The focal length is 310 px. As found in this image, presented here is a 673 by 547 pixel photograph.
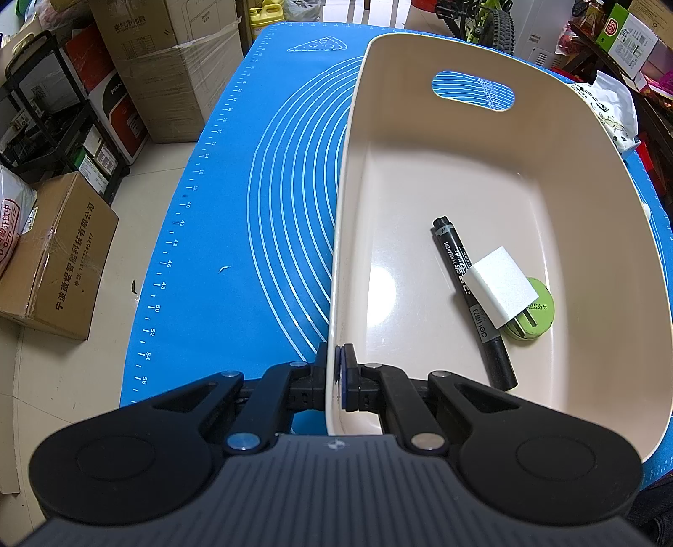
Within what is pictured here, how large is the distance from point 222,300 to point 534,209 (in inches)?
11.67

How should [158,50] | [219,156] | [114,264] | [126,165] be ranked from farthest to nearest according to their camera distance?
[126,165] > [114,264] > [158,50] > [219,156]

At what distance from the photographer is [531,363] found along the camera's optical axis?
0.680ft

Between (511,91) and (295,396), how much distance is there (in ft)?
1.583

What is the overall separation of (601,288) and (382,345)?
0.176m

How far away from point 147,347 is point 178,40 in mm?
760

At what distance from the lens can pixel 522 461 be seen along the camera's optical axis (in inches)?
1.83

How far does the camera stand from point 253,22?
3.078 ft

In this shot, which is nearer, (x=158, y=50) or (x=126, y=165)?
(x=158, y=50)

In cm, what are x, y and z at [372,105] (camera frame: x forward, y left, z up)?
(23.1, -2.8, 13.8)

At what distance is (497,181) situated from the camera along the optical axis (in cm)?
27.6

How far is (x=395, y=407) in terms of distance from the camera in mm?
72

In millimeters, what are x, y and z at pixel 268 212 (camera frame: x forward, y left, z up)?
(258, 60, 53)

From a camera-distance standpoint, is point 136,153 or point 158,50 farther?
point 136,153

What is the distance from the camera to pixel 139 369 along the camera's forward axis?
202 millimetres

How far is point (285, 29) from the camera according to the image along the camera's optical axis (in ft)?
1.306

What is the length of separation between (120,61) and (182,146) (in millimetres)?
377

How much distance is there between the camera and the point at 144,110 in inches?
29.57

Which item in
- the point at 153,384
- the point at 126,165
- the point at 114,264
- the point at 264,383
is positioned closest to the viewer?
the point at 264,383

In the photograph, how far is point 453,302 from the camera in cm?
22.8

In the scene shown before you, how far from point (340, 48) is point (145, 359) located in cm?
45.4

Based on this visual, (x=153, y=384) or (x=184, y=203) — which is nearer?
(x=153, y=384)

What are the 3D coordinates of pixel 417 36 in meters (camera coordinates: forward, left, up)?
(0.189, -0.062, 0.186)
